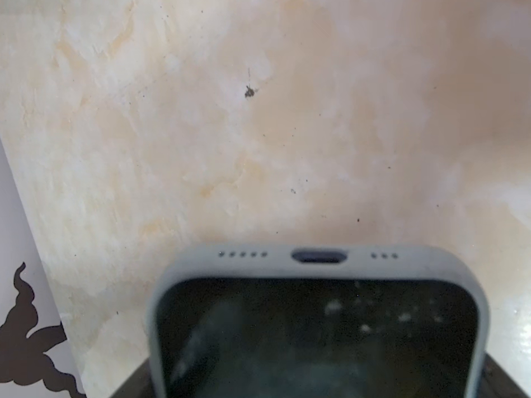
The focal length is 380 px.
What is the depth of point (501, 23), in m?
0.134
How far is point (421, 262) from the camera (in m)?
0.079
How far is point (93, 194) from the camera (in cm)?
39.0
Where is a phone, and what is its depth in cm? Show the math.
Location: (318, 350)
Opposite edges: (151, 377), (478, 377)
Apparent size = 478 - 151 = 327 px
Actual size ≈ 7.2 cm
Depth = focal length × actual size / apparent size = 380 × 7.2 / 327 = 8.4 cm
